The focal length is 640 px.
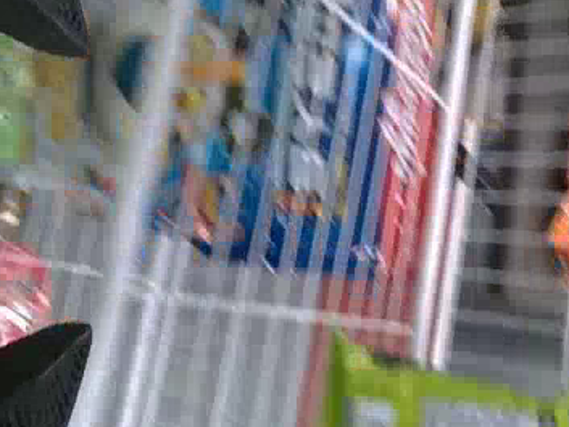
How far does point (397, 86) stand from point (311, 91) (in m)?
0.06

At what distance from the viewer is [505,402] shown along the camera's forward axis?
0.30 m

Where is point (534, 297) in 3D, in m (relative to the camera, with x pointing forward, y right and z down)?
(1.156, 0.464, 0.156)

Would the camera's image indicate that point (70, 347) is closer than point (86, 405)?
Yes

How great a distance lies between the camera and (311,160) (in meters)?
0.41

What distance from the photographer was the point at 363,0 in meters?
0.40

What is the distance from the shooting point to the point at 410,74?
42.6 cm

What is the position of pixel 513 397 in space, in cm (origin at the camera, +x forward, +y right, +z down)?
(30.6, 11.2, 9.0)

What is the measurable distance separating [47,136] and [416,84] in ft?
0.88

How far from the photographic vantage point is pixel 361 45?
40.6 cm

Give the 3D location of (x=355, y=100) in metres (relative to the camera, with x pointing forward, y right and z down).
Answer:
(0.409, 0.046, -0.074)

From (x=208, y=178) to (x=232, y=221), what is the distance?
0.105 ft

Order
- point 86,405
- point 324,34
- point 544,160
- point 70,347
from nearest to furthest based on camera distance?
point 70,347
point 86,405
point 324,34
point 544,160

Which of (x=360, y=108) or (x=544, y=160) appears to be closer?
(x=360, y=108)

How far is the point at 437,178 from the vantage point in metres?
0.44

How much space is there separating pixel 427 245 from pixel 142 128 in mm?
253

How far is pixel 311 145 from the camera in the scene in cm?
40.4

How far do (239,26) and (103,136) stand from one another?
0.395 ft

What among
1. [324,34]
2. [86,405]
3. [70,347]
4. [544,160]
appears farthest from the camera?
[544,160]

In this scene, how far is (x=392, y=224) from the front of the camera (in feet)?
1.43

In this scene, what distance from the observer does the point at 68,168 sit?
1.510 feet

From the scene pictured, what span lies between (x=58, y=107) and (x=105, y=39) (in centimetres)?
6.1

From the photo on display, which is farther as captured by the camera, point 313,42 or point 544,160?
point 544,160
